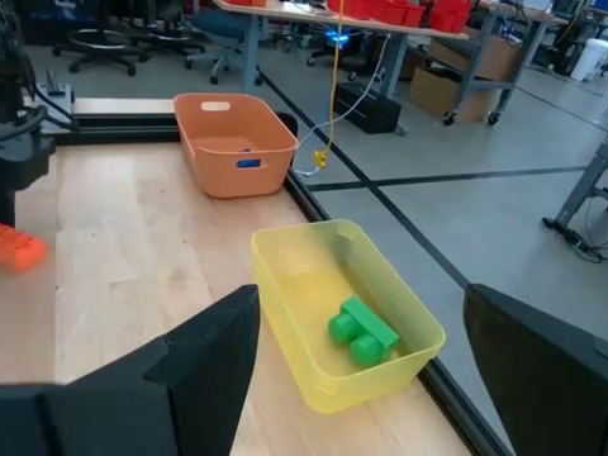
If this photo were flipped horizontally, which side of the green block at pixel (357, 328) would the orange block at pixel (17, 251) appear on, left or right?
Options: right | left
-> right
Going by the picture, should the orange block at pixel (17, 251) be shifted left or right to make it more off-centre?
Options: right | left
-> left
